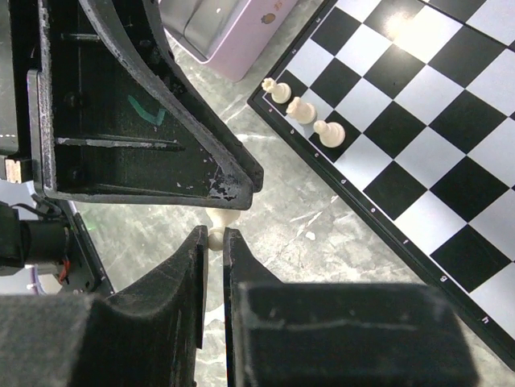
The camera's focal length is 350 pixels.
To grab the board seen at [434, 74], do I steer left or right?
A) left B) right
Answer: B
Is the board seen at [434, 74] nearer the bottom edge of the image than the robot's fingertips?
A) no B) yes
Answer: A
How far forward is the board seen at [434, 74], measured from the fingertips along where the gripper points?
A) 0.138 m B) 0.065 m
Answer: A
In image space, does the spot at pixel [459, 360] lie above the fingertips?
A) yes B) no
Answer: B
